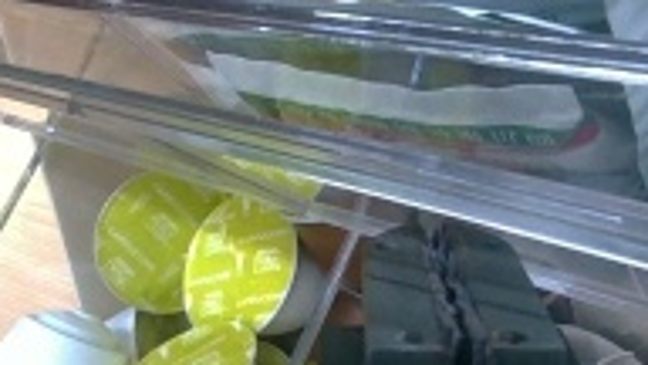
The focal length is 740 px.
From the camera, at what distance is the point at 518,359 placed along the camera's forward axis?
7.6 centimetres

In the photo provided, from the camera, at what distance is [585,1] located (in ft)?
0.371

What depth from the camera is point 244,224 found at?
0.803 feet

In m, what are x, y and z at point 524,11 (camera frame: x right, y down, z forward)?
(0.032, -0.027, 0.118)

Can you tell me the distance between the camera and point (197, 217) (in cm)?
25.8

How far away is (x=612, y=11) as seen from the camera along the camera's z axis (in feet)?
0.273

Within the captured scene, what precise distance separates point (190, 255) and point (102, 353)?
0.138ft

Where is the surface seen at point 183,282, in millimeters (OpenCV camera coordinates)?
(-48, 35, 255)

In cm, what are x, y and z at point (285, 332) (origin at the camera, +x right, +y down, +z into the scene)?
(-1.3, 5.2, 25.0)

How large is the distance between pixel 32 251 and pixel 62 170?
3.0cm

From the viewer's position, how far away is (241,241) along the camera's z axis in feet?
0.795

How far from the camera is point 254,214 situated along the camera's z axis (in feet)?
0.806

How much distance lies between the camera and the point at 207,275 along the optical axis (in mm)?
243

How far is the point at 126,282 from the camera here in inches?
9.95
